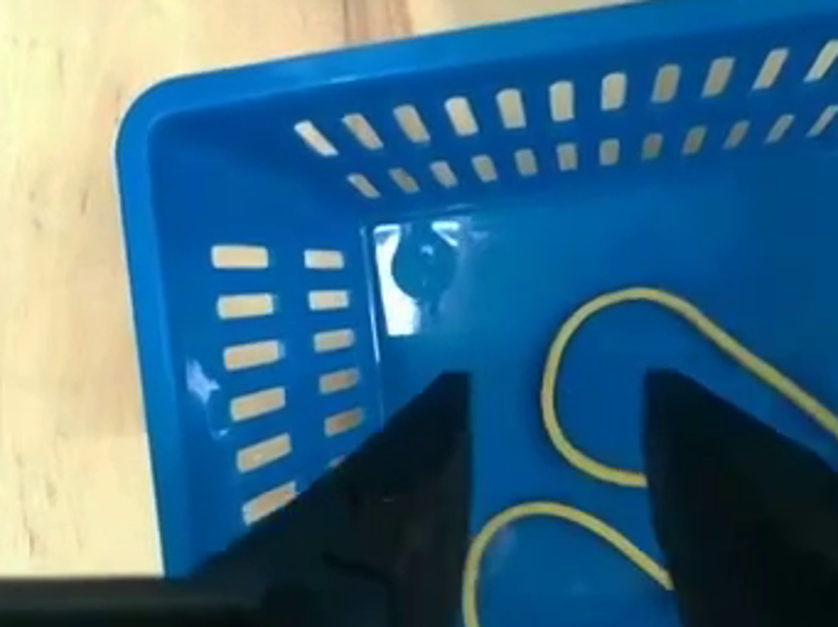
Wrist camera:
What distance along the pointing axis separates the jaws from the blue tray at (701, 212)? I need it in centimetres.
4.4 centimetres
Up or down from the gripper's aim in the wrist cam: how far to the blue tray at (701, 212)? I need it in centimetres.
up 1.6 centimetres
Checking alignment with the blue tray at (701, 212): does the arm go left or right?
right
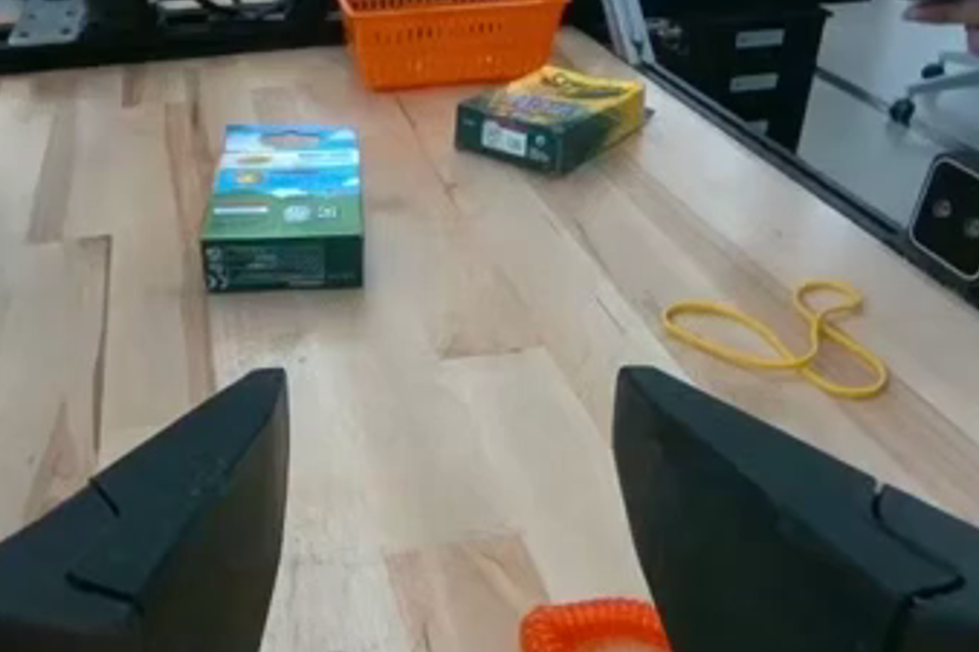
What distance along the pointing axis separates the jaws from the boxes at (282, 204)? I need it in centimetres.
32.4 centimetres
Checking alignment with the boxes: does the arm go left or right?
left
